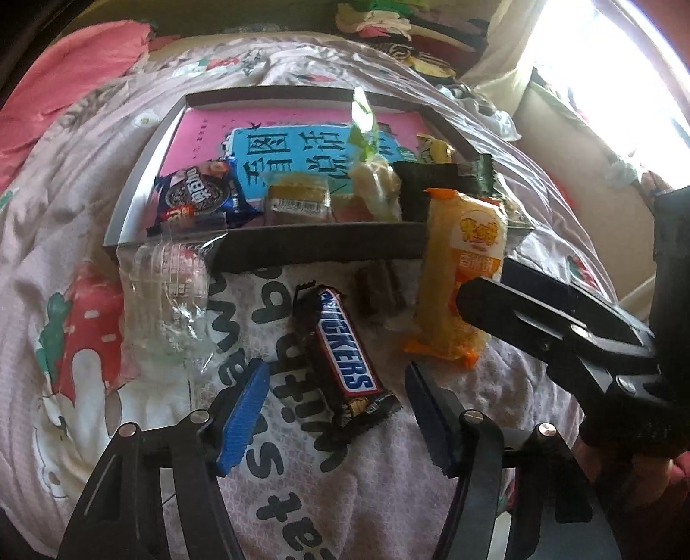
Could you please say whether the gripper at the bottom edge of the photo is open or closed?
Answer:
The gripper is open.
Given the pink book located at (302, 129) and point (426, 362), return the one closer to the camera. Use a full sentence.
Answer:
Of the pink book located at (302, 129) and point (426, 362), the lower depth value goes to point (426, 362).
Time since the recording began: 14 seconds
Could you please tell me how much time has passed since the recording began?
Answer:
14 seconds
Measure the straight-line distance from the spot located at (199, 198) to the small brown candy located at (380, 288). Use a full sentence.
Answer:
Going straight from the spot located at (199, 198) to the small brown candy located at (380, 288) covers 11.3 centimeters.
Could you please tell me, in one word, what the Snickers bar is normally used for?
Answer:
Eating
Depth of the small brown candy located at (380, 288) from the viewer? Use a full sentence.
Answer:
The depth of the small brown candy located at (380, 288) is 13.8 centimeters.
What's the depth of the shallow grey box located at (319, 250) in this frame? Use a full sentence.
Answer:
The image puts the shallow grey box located at (319, 250) at a depth of 14.0 centimeters.
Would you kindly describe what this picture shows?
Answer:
A black gripper reaches over a patterned bed sheet with a Snickers bar and other wrapped snacks, some of them in a shallow box lined with pink and blue printed material.
